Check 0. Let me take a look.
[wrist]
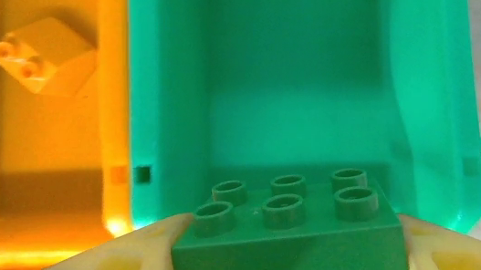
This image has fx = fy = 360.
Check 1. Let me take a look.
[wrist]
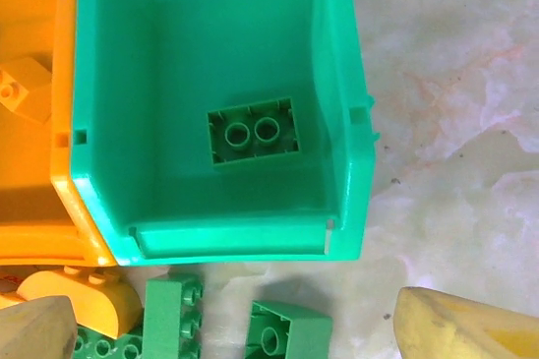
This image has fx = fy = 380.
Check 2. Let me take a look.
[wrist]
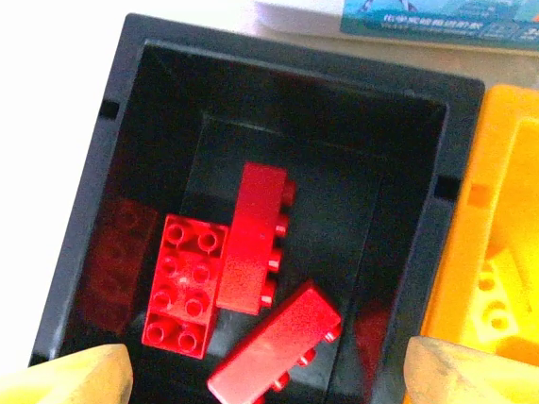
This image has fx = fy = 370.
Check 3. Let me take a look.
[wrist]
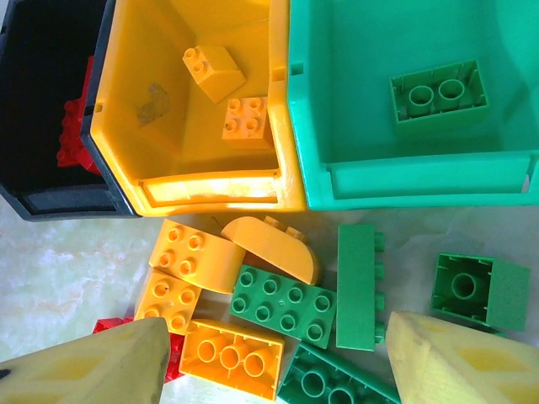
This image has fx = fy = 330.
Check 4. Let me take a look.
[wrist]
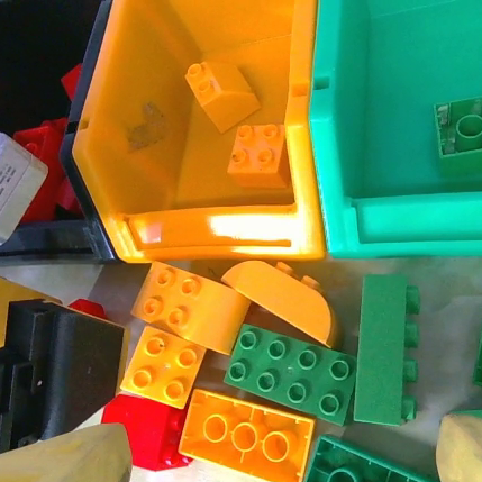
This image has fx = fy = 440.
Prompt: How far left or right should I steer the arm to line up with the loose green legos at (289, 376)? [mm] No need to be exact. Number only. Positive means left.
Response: -5

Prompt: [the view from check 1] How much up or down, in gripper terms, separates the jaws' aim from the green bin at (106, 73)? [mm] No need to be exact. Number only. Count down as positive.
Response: -35

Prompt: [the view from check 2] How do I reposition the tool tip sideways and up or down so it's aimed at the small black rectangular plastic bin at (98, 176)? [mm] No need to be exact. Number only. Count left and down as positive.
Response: 56, -32

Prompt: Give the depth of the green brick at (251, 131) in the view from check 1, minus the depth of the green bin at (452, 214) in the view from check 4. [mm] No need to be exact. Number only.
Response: 29

